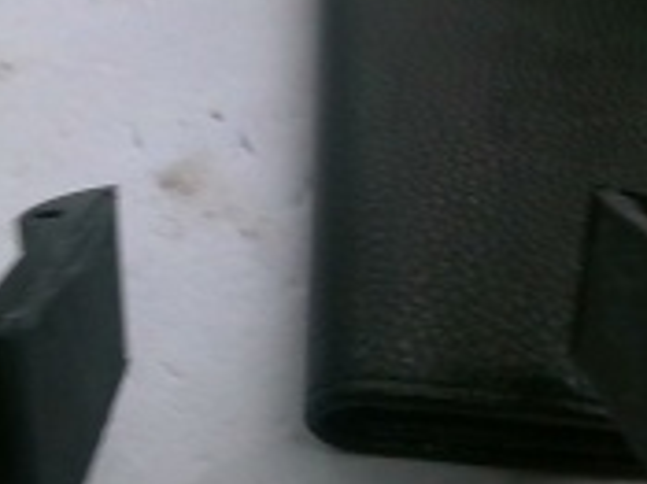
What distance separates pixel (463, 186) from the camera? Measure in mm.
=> About 119 mm.
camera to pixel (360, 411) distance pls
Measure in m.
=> Pixel (360, 411) sits about 0.109 m away.
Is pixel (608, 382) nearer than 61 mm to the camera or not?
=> No
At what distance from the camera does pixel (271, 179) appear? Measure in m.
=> I'd estimate 0.154 m.
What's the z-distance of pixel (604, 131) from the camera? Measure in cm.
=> Around 13.7 cm.
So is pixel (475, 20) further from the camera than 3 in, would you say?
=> Yes
